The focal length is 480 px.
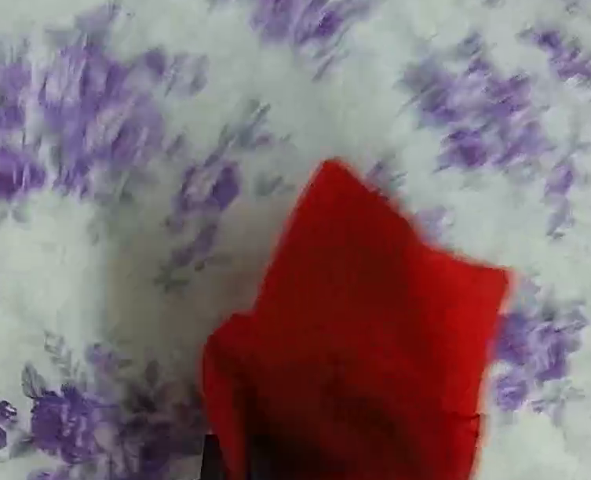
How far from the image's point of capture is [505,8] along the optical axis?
20.3 centimetres

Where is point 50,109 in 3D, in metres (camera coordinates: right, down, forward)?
(-0.069, -0.041, 0.125)

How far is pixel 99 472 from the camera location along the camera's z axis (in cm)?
10.4

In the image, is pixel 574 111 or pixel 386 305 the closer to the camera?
pixel 386 305

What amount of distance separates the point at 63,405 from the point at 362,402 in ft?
0.249

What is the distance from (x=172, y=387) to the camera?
4.56 inches

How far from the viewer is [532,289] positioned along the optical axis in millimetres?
163

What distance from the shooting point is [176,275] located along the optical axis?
124mm

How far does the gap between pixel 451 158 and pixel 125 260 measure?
11.4 cm

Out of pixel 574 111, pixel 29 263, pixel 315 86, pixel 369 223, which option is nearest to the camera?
pixel 29 263

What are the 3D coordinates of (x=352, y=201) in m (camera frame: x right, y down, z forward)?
(0.016, -0.011, 0.136)

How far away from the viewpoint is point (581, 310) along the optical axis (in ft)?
0.561

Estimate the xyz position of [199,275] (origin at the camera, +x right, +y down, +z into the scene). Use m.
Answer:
(-0.025, 0.009, 0.126)

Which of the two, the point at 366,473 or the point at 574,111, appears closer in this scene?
the point at 366,473

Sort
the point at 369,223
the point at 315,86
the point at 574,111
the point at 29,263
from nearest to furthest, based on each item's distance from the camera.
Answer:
the point at 29,263, the point at 369,223, the point at 315,86, the point at 574,111

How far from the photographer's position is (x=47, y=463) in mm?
100

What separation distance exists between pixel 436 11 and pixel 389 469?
0.576 ft

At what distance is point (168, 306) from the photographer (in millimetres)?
121

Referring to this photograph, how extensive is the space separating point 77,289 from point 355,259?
7.3 centimetres

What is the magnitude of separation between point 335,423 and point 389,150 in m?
0.089

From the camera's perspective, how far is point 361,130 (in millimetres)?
155

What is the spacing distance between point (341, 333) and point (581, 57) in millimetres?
216

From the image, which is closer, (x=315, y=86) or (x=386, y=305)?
(x=386, y=305)
